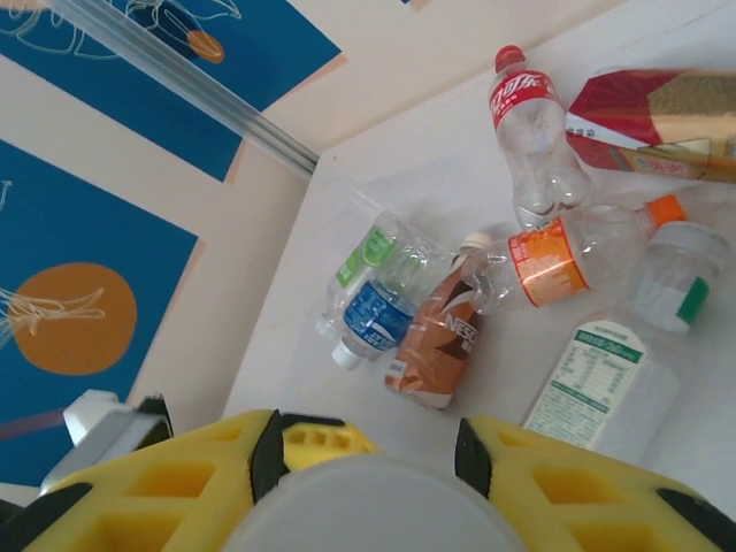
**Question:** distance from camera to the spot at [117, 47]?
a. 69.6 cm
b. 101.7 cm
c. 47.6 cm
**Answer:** a

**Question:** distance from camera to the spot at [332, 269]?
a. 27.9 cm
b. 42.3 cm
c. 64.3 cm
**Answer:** c

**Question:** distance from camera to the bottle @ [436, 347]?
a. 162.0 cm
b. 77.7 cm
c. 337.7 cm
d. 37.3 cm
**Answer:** d

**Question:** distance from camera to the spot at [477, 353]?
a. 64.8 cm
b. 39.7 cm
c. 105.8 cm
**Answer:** b

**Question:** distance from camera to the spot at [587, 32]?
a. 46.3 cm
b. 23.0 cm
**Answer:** a

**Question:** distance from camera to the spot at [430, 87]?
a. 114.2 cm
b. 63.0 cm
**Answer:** b

